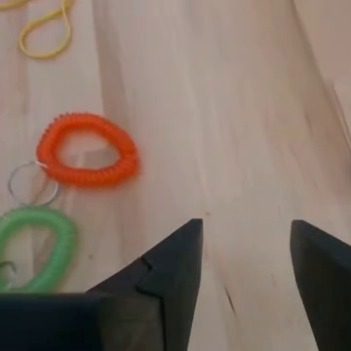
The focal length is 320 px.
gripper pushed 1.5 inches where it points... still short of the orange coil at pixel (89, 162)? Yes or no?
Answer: Yes
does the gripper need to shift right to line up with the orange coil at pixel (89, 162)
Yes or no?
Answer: No
